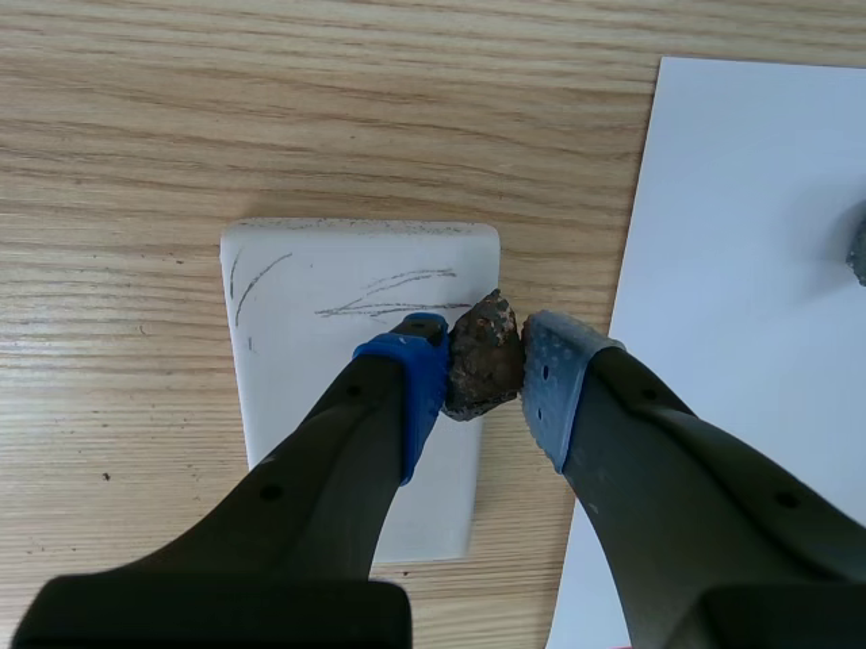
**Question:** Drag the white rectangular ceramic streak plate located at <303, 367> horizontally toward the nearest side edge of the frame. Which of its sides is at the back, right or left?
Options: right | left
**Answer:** right

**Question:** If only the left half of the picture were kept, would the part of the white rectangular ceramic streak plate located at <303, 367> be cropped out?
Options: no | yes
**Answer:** no

